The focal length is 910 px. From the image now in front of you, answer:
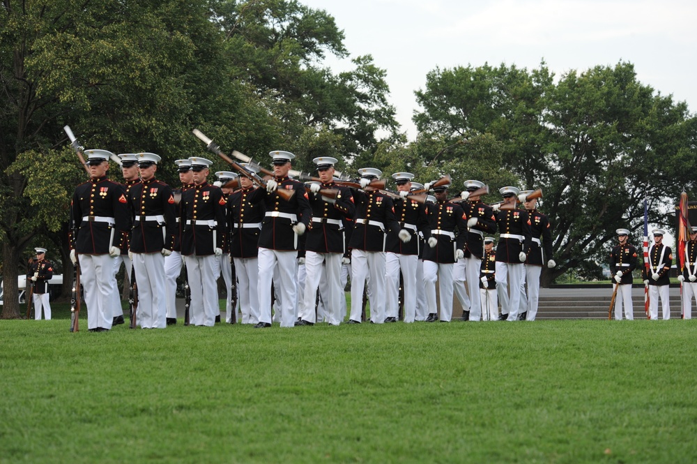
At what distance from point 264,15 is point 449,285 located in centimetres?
4164

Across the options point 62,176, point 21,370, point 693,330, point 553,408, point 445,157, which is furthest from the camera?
point 445,157

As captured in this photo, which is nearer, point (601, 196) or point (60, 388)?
point (60, 388)

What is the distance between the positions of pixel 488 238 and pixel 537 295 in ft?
30.2

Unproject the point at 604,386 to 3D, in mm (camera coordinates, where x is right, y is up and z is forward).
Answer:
(2153, -1295, 7648)

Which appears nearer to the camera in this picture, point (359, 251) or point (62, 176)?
point (359, 251)

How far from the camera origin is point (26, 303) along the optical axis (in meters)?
43.1

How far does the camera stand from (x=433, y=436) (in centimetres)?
595

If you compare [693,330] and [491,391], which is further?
[693,330]

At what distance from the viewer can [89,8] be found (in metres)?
27.9

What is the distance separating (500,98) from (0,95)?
109 feet

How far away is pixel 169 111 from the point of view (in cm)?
2878

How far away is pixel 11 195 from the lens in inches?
1102

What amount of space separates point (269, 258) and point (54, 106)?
18653mm

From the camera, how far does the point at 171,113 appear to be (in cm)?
2888

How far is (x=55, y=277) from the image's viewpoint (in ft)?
164

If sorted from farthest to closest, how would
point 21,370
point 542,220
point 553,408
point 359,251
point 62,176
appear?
point 62,176, point 542,220, point 359,251, point 21,370, point 553,408

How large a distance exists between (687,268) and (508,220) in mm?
6932

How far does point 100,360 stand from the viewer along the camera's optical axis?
8977mm

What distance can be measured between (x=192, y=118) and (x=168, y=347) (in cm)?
2327

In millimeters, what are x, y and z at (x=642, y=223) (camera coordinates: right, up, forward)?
(16473, 469, 51031)

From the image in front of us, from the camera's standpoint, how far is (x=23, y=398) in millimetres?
7121

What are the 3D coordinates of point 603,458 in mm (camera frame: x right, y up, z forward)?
(1530, -1352, 5449)
